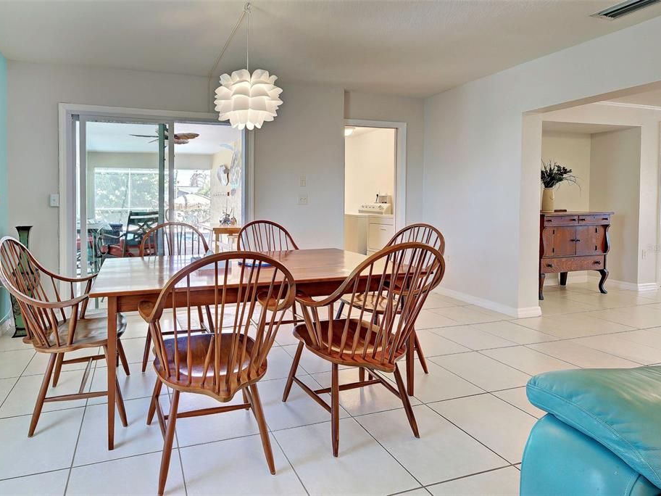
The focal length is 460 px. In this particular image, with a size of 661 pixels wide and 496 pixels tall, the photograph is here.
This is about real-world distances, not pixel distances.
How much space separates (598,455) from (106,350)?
1800 millimetres

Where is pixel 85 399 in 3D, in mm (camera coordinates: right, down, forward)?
(-1321, 819, 2440)

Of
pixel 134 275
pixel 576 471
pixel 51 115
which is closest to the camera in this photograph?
pixel 576 471

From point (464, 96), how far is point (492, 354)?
291 cm

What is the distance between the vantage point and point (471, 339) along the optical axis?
366 cm

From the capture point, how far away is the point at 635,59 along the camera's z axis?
330 cm

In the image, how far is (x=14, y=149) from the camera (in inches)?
157

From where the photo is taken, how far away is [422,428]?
2.20 m

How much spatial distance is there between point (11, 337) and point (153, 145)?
6.92 feet

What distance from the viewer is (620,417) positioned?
1.08 m

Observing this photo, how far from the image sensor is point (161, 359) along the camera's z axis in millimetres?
1694

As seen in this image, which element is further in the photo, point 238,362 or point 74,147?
point 74,147

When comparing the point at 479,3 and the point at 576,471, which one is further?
the point at 479,3

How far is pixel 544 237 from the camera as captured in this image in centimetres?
533

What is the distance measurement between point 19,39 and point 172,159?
1.53 m

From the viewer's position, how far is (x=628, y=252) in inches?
235

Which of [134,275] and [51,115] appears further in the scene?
[51,115]

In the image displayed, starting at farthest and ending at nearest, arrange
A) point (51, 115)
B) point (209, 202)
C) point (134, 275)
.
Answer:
point (209, 202), point (51, 115), point (134, 275)

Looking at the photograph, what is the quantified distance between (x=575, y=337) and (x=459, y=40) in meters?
2.53

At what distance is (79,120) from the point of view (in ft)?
13.8

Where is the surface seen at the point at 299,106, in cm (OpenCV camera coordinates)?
(-33, -150, 486)

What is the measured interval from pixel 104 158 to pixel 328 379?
10.3ft

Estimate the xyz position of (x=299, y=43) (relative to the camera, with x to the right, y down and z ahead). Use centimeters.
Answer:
(-24, -160, 358)
